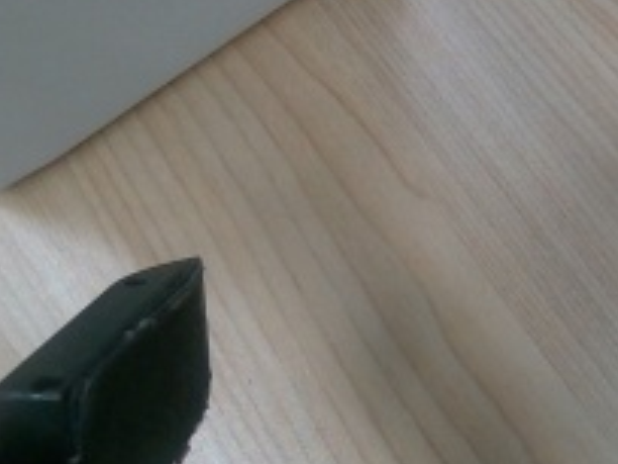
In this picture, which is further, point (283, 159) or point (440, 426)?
point (283, 159)

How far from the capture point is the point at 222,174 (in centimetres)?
19.5

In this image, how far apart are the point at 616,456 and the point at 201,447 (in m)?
0.110

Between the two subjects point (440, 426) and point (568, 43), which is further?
point (568, 43)

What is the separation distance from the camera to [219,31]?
19.2 cm

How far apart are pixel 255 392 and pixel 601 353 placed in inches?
3.72

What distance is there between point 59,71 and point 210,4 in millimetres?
42

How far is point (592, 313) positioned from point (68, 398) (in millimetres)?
146

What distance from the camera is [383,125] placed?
193mm

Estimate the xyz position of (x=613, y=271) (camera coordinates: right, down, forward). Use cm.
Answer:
(8.5, 1.1, 17.4)

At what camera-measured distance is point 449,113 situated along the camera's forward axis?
0.626 ft

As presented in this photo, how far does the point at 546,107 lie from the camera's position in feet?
0.616

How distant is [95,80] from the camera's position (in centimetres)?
17.7

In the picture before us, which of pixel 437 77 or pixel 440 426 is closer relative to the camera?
pixel 440 426

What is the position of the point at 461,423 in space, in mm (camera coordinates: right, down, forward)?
(41, 51, 170)

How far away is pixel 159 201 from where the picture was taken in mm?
196

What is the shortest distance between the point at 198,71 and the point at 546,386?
135 millimetres

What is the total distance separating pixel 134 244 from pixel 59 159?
0.035 m

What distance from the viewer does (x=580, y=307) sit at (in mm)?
173

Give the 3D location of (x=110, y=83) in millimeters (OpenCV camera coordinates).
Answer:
(-51, -39, 182)

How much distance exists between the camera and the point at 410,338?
0.177 m
